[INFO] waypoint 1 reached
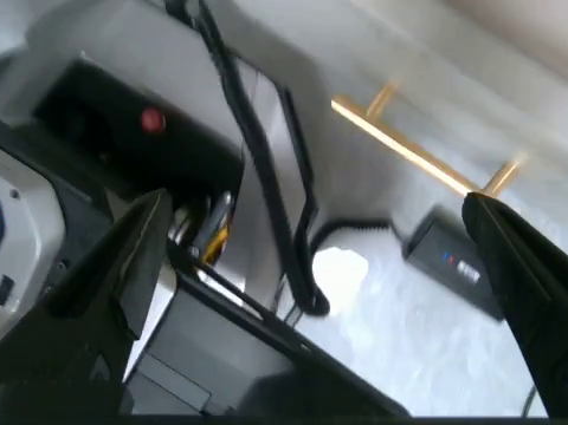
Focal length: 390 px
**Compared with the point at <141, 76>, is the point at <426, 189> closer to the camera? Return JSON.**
{"value": false}

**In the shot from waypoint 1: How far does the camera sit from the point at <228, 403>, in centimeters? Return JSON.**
{"value_cm": 30.0}

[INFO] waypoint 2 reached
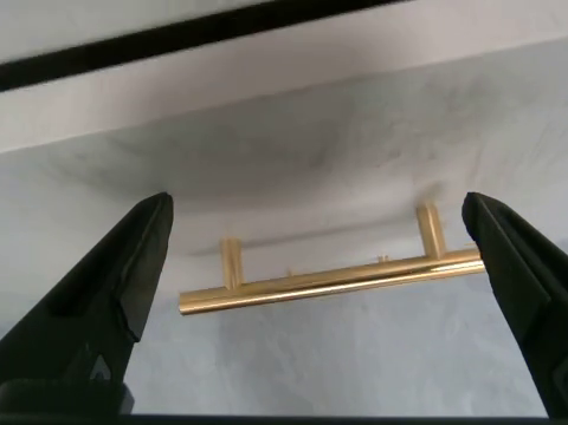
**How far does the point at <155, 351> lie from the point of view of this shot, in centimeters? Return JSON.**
{"value_cm": 67.4}

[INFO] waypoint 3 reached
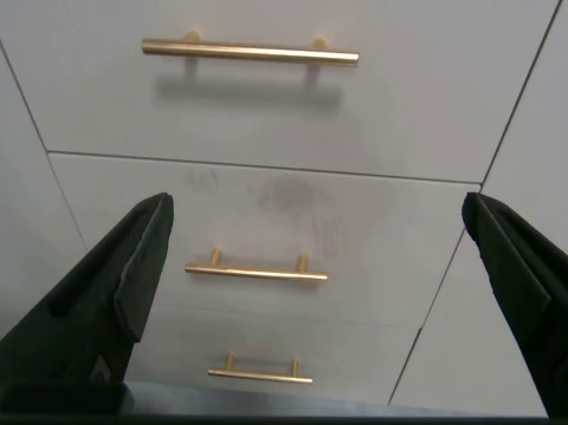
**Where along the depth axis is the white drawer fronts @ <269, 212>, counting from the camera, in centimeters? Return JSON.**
{"value_cm": 38.2}

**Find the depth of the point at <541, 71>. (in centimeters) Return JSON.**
{"value_cm": 27.3}

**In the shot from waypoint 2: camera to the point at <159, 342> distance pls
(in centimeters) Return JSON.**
{"value_cm": 68.0}

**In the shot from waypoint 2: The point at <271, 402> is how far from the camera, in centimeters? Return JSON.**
{"value_cm": 60.9}

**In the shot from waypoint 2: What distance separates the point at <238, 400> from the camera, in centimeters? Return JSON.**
{"value_cm": 62.1}

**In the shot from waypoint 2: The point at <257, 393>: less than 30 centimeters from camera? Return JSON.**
{"value": false}

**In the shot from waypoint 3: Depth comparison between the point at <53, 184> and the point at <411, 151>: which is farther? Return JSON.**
{"value": "point at <53, 184>"}

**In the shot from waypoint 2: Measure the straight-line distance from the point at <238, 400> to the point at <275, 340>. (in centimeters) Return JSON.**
{"value_cm": 11.1}

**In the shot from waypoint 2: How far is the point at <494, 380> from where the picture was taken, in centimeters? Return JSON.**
{"value_cm": 55.3}

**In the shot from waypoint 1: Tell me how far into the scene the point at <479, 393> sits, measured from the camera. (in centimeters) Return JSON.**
{"value_cm": 77.2}

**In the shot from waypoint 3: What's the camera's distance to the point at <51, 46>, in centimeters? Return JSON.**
{"value_cm": 28.6}

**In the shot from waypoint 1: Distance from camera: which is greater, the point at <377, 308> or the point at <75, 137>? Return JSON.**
{"value": "point at <377, 308>"}

